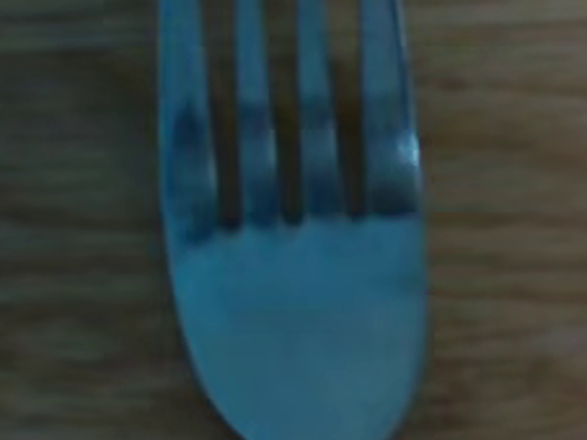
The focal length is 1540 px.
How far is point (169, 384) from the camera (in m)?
0.168
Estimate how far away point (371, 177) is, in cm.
16.7
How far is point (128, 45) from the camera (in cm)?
17.4
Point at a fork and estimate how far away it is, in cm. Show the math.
Position in the image: (301, 280)
Edges: (192, 361), (424, 349)
Apparent size = sqrt((424 - 192)**2 + (361 - 349)**2) = 232 px
Physical size ~ 2.4 cm
Depth = focal length * physical size / apparent size = 1540 * 2.4 / 232 = 15.9 cm
